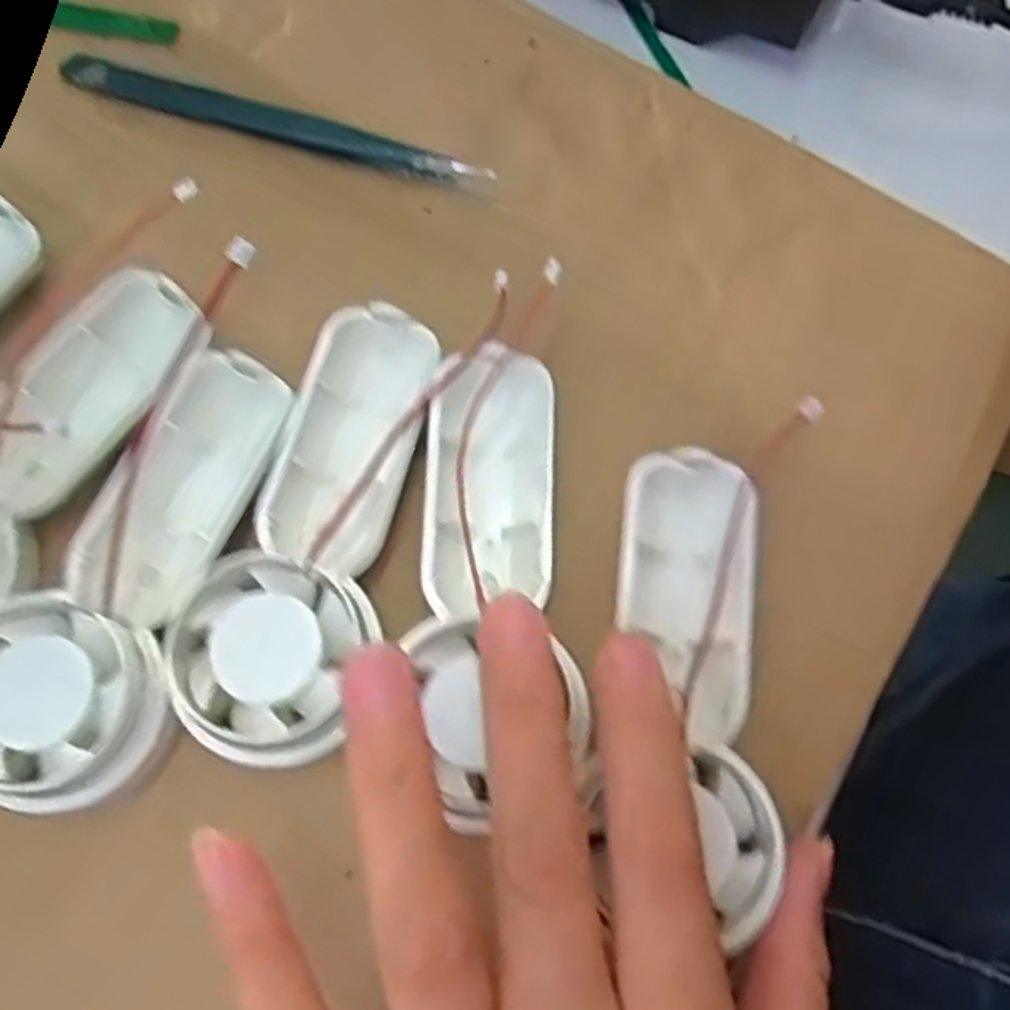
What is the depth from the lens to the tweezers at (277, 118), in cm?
27.5
